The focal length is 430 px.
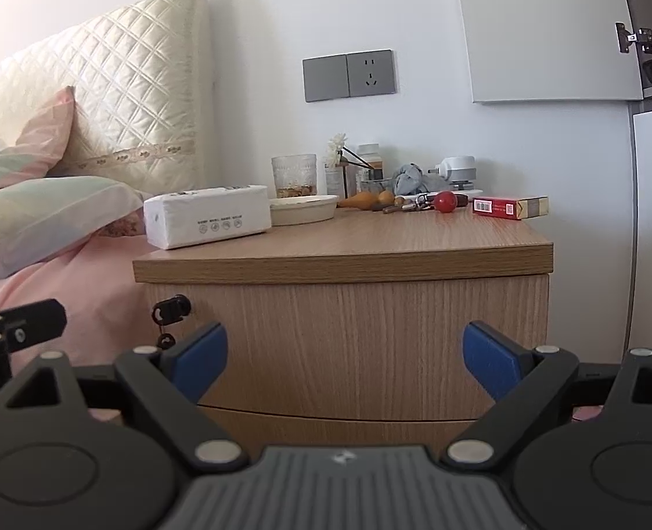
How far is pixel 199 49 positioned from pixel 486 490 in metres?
0.85

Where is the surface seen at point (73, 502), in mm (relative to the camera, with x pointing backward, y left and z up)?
(-43, 33, -32)

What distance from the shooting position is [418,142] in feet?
2.47

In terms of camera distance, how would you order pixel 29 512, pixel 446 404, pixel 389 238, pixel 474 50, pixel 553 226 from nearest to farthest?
pixel 29 512
pixel 446 404
pixel 389 238
pixel 474 50
pixel 553 226

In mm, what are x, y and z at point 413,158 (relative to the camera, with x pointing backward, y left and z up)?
(-763, -160, 194)

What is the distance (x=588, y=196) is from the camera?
27.64 inches

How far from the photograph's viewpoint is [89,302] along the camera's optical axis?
17.80 inches

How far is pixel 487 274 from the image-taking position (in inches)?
13.11

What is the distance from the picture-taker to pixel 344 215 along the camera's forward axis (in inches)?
24.89

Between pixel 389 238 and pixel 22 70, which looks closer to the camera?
pixel 389 238

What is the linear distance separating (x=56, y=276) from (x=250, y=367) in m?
0.27

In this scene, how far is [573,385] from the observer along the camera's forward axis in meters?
0.08

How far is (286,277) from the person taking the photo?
0.38 meters

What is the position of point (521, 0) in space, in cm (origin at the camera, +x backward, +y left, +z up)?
(-61.9, -35.5, 47.5)

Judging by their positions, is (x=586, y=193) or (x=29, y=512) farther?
(x=586, y=193)

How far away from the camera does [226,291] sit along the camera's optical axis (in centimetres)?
40.3

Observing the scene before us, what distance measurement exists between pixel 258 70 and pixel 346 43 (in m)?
0.18

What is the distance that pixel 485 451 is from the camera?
0.06 m

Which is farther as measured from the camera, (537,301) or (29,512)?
(537,301)

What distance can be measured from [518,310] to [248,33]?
2.417 ft

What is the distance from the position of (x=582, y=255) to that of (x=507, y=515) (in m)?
0.83

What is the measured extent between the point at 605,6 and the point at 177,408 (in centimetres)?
89.8

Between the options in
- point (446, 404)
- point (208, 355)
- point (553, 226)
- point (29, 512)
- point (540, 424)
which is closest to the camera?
point (29, 512)
